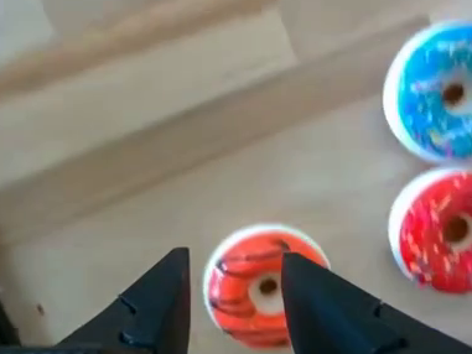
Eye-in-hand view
(1) Compared with the jaws, is the red sprinkled donut at [457, 229] on the left or the right?
Solution: right
(2) Robot self-check: advance 20 mm in gripper direction; still short of the red sprinkled donut at [457, 229]?
Solution: yes
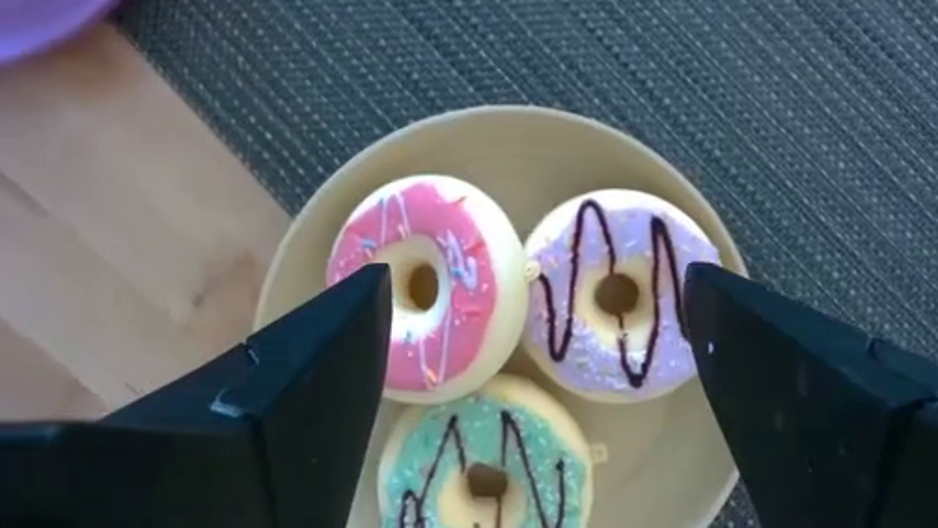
(3) Compared with the jaws, is the pink donut at [424, 288] on the left or the right?
Solution: left
(4) Robot self-check: advance 60 mm in gripper direction; still short of the white-brown donut at [616, 293]?
Solution: yes
